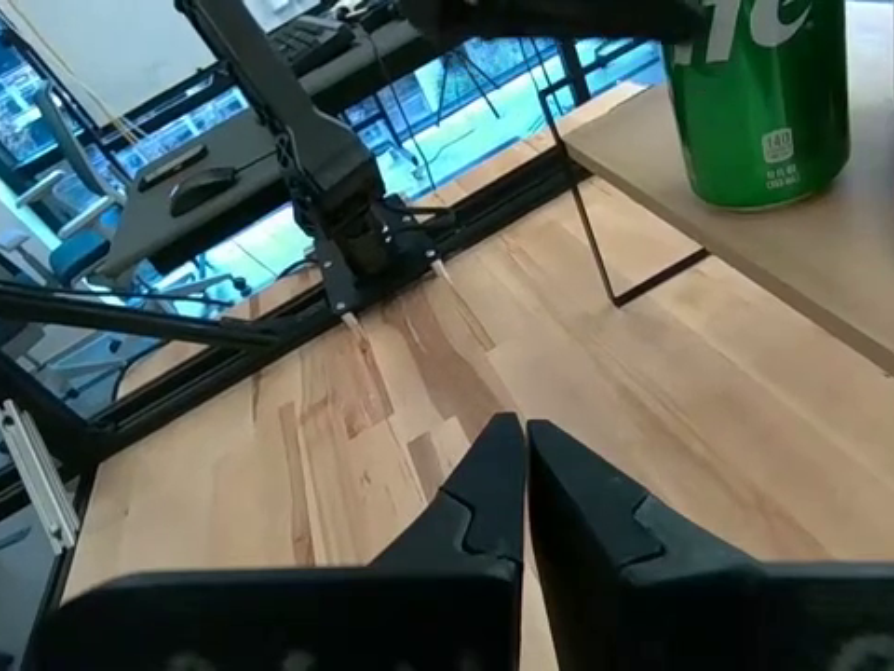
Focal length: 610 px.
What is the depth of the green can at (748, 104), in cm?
22.5
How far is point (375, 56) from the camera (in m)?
0.932
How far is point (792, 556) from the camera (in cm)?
29.5
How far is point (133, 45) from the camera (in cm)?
261.5
